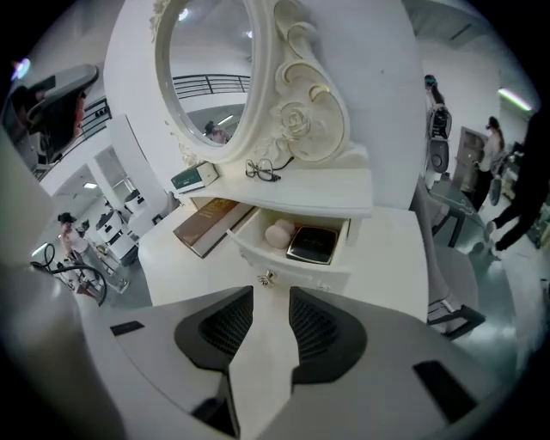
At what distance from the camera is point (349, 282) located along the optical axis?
0.514ft

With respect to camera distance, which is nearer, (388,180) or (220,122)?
(388,180)

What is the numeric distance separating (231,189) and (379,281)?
0.337 metres

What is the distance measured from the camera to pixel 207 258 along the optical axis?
278 millimetres

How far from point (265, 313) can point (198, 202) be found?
49.3 centimetres

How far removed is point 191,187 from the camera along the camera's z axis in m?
0.425

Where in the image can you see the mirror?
(207,86)

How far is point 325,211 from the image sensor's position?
148mm

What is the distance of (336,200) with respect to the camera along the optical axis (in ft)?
0.502

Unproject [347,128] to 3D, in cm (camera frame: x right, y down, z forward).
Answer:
(12.3, -15.6, 17.1)

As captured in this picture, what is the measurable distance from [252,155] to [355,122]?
246 mm

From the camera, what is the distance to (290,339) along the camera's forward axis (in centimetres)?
12.5

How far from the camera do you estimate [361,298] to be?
13.6cm

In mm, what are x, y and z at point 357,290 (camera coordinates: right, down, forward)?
(112, 92, 145)

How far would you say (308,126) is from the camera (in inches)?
7.51

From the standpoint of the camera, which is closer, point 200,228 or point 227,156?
point 200,228

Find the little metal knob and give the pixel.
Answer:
(268, 277)

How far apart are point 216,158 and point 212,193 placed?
0.456ft

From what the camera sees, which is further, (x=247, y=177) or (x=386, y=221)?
(x=247, y=177)
